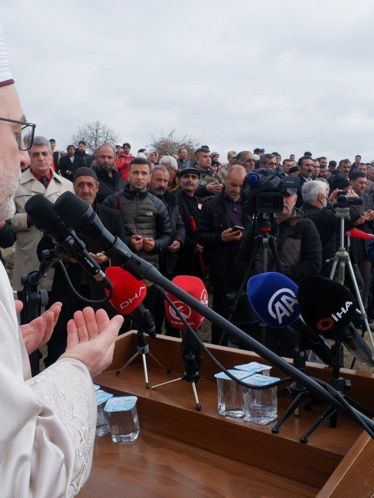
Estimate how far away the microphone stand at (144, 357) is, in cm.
239.8
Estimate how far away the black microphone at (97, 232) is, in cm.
159.1
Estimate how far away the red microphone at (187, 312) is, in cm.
248.9
